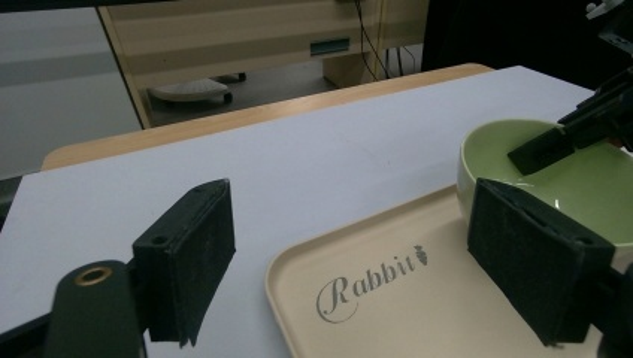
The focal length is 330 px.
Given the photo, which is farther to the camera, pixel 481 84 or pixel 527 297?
pixel 481 84

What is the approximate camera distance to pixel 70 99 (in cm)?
113.5

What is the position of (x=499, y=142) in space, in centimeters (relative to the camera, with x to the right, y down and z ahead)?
(15.1, -3.0, 26.6)

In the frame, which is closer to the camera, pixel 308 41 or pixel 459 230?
pixel 459 230

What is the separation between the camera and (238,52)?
53.43 inches

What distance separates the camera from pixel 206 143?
1.334 feet

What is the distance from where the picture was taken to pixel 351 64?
182.8 centimetres

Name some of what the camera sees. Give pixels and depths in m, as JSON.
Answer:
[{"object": "bowl", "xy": [597, 185], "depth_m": 0.243}, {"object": "tray", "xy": [388, 299], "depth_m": 0.230}]

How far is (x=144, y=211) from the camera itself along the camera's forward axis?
0.31 m

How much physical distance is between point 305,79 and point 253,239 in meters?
1.95

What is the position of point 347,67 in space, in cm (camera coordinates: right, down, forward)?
(17.6, -64.6, 187.6)

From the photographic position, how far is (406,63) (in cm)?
198.2

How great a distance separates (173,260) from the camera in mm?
66

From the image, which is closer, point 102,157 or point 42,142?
point 102,157

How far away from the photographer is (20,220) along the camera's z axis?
0.30 meters

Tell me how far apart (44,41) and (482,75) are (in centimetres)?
127.6

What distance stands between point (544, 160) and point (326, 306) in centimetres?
20.3

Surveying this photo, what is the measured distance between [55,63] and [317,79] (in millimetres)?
1375
